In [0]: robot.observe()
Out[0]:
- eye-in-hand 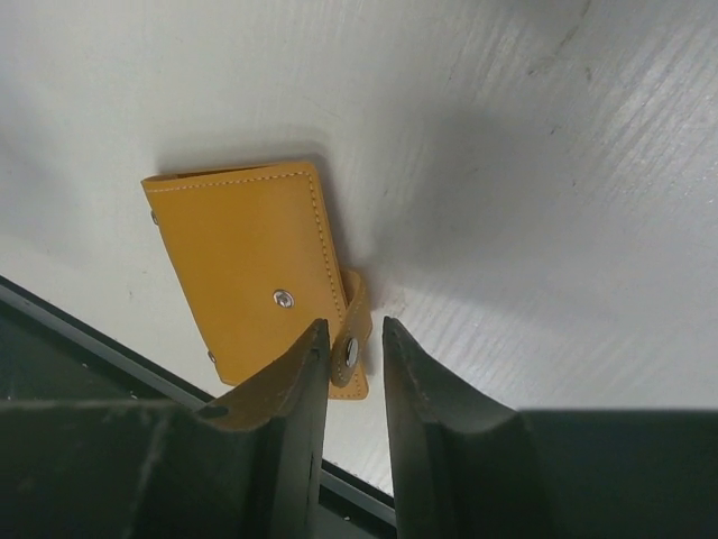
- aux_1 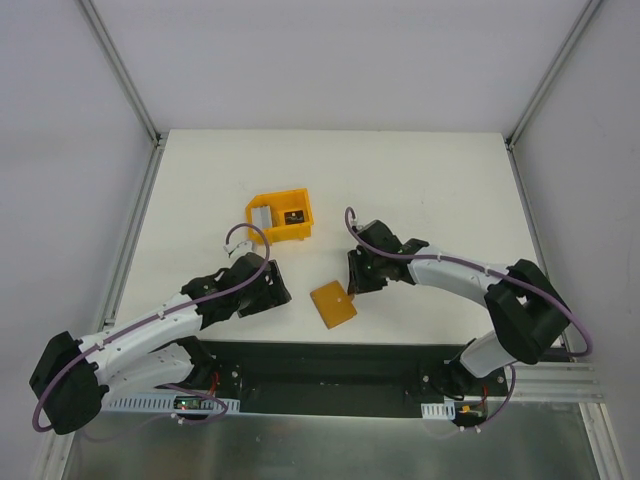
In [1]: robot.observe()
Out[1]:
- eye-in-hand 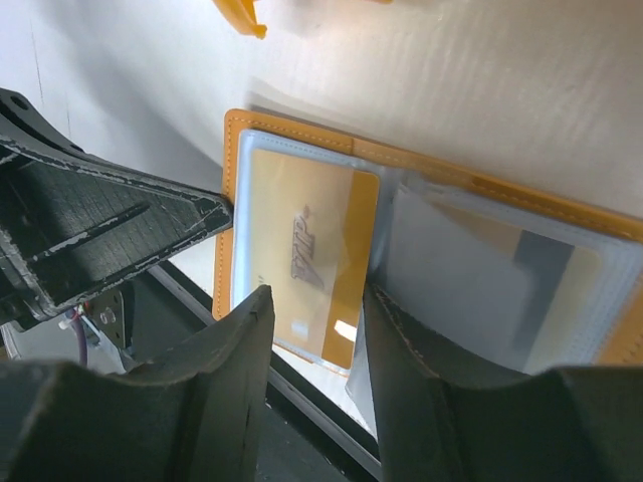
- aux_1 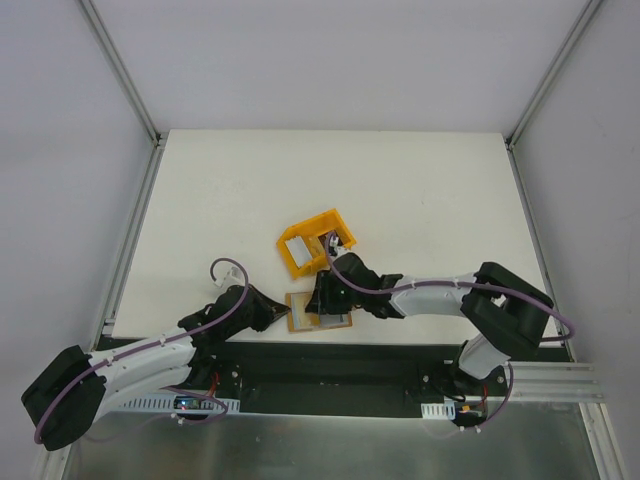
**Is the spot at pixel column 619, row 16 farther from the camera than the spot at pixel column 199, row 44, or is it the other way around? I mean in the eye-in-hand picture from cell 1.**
The spot at pixel column 199, row 44

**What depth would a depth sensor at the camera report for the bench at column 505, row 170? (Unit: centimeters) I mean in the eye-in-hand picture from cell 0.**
About 14.7 centimetres

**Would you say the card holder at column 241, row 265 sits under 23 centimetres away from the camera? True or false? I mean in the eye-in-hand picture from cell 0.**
True

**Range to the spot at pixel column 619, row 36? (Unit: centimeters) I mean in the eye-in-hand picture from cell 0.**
About 12.2 centimetres

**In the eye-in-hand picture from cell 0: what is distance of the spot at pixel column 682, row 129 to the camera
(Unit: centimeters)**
About 12.7 centimetres

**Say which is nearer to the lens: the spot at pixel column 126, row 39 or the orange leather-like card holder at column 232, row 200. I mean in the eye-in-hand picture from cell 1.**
The orange leather-like card holder at column 232, row 200

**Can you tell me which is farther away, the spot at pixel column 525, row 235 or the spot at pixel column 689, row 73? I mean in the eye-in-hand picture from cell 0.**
The spot at pixel column 525, row 235

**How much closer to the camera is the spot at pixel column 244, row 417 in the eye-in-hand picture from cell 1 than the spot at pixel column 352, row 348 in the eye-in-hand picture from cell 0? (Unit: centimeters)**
6.9 centimetres

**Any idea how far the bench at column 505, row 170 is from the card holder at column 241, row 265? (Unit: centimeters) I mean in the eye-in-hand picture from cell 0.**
About 10.7 centimetres

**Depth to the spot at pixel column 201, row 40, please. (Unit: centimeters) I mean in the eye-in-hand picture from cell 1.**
About 17.8 centimetres

